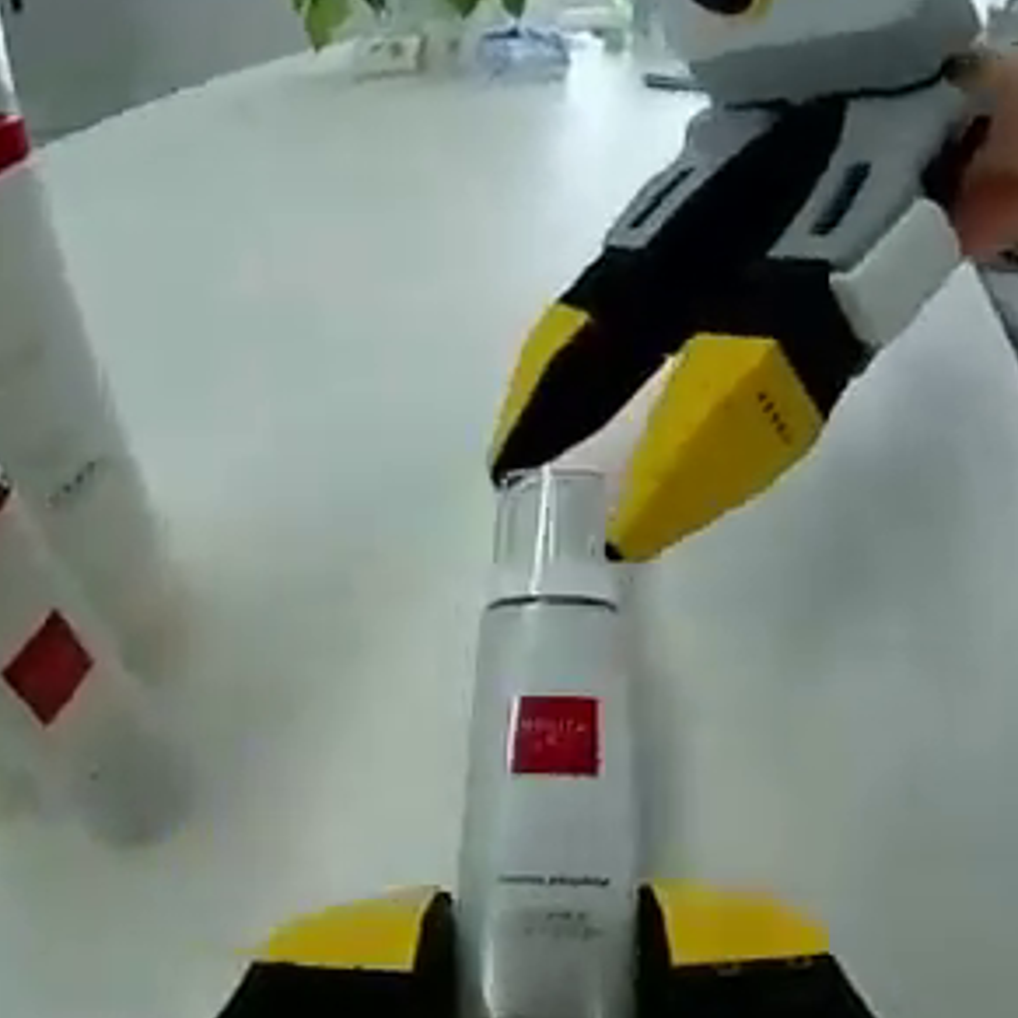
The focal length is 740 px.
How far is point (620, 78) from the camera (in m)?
0.740
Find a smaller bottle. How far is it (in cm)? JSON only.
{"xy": [550, 802], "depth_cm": 10.7}
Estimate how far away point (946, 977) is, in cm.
10.8
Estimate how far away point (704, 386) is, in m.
0.134
